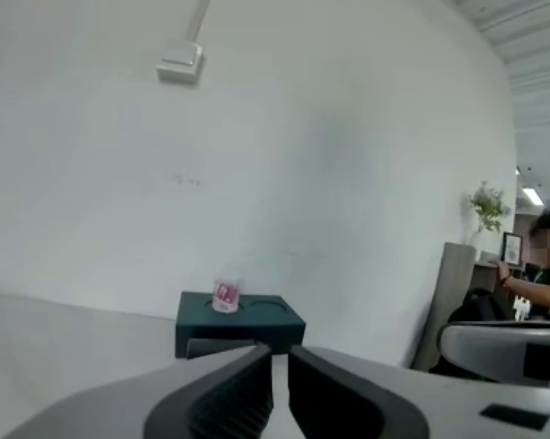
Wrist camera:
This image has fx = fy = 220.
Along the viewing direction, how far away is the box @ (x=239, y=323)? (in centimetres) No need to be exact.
36 centimetres
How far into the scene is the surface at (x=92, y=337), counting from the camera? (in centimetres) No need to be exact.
30 centimetres
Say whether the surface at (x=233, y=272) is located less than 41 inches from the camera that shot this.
yep
